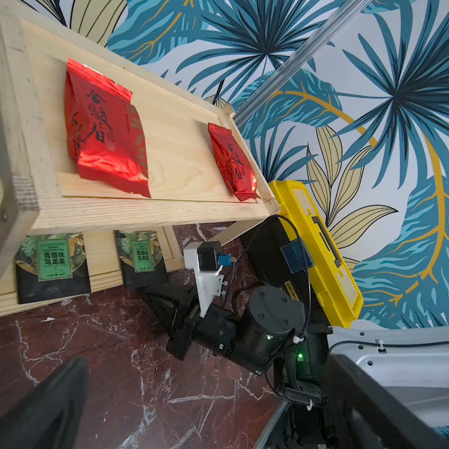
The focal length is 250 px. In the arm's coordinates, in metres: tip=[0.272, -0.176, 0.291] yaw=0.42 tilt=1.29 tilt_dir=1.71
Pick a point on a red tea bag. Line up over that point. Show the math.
Red tea bag: pixel (106, 136)
Where the gripper would land: (9, 420)
Offset right in the image: about -0.056 m (measured parallel to the ground, though from here the point appears right of the landing spot)
Offset up in the image: about 0.138 m
Image right, in the arm's axes = (cos(yaw), sin(yaw)) = (cos(0.42), sin(0.42)) = (0.913, 0.408)
Image up, in the arm's axes = (-sin(yaw), cos(yaw)) = (-0.408, 0.913)
Move = offset right * image right + offset up * image up = -0.056 * (0.913, 0.408) + 0.138 * (-0.408, 0.913) = (-0.107, 0.103) m
New position = tip + move = (0.272, -0.176) + (-0.107, 0.103) = (0.165, -0.073) m
Distance to move = sqrt((-0.107)^2 + 0.103^2) = 0.149 m
Lined up before the move (within 0.02 m)? 0.149 >= 0.02, so no
